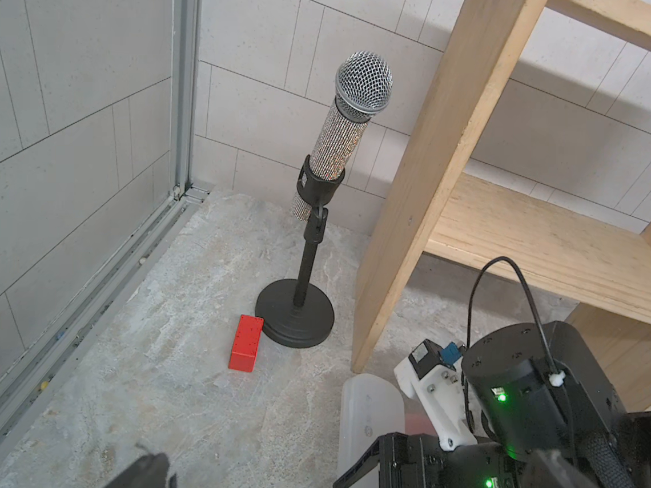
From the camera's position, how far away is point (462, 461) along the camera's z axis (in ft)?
0.815

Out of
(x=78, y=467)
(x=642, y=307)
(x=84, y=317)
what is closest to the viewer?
(x=78, y=467)

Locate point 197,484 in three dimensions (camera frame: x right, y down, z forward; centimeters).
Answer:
(-11.5, 20.5, 35.5)

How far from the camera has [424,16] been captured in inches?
22.13

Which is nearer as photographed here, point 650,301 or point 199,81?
point 650,301

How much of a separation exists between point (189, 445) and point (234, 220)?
0.351 meters

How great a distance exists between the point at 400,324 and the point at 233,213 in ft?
1.075

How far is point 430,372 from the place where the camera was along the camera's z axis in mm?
309

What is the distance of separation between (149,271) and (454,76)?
1.428 ft

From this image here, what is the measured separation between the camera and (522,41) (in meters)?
0.270

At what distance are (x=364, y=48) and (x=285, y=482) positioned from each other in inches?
22.02

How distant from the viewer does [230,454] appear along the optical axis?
1.246 feet

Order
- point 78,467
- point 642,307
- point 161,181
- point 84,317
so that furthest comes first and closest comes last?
1. point 161,181
2. point 84,317
3. point 642,307
4. point 78,467

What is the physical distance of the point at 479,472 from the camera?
0.236 meters

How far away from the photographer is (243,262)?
57.7 centimetres

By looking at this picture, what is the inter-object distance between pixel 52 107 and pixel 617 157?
2.601 feet

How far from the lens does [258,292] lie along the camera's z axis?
1.786 ft

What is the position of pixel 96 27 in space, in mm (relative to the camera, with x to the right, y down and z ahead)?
(-234, -209, 418)

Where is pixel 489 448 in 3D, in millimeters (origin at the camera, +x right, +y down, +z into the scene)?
(108, 127, 243)

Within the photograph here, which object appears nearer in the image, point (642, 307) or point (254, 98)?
point (642, 307)

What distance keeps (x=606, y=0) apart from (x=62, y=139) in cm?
48.9

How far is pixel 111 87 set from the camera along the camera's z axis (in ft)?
1.543

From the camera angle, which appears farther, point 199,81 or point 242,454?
point 199,81
